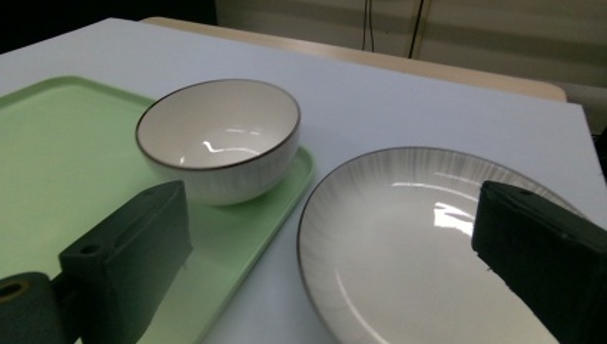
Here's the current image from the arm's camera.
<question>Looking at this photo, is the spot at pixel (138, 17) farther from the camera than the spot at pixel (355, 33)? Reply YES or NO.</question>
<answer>NO.</answer>
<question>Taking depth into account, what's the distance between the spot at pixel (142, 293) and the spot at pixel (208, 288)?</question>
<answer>138 mm.</answer>
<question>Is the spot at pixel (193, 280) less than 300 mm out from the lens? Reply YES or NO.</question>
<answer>YES.</answer>
